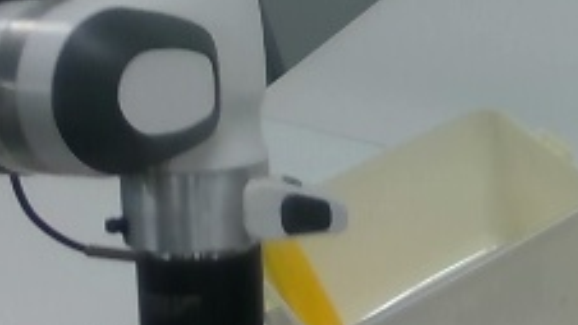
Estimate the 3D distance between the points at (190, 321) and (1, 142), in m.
0.157
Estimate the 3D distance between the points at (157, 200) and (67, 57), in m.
0.125
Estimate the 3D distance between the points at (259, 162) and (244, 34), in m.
0.077
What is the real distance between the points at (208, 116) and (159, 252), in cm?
10.4
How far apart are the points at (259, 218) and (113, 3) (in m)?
0.158
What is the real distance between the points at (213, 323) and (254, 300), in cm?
3.1
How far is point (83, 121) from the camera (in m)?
0.798
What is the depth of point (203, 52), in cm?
85.3
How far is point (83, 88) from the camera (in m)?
0.794
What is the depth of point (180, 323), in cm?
90.7
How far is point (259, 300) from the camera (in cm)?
93.7
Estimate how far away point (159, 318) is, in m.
0.911
